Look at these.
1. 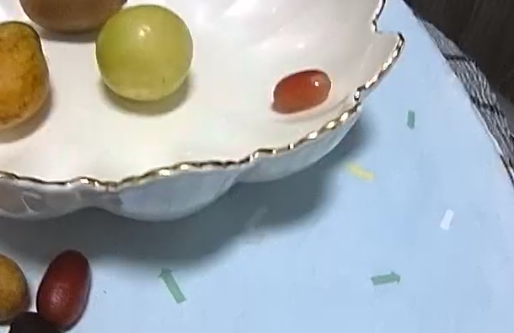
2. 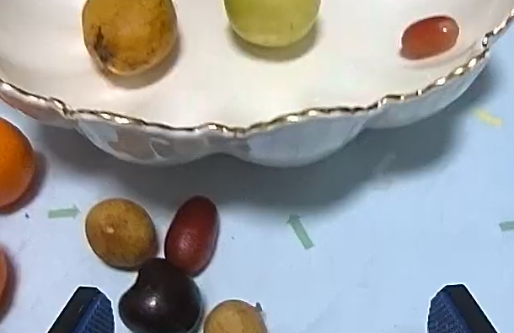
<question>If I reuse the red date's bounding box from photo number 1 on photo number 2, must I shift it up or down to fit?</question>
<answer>up</answer>
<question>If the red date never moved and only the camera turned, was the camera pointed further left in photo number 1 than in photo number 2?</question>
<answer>no</answer>
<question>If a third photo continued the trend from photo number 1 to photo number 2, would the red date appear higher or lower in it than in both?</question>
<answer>higher</answer>
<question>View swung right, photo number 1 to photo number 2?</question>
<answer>no</answer>
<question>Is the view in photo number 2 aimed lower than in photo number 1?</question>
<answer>yes</answer>
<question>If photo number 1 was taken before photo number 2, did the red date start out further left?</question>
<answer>yes</answer>
